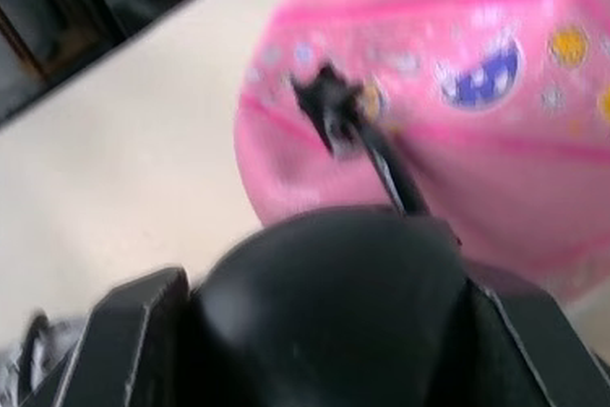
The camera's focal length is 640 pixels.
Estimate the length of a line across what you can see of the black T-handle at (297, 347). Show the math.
Physical size ≈ 3.6 cm
Edge pixels: (180, 347), (459, 347)
Size in the image = 459 - 180 = 279 px
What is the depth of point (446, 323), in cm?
7.7
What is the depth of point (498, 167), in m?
0.18
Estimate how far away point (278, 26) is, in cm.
23.9
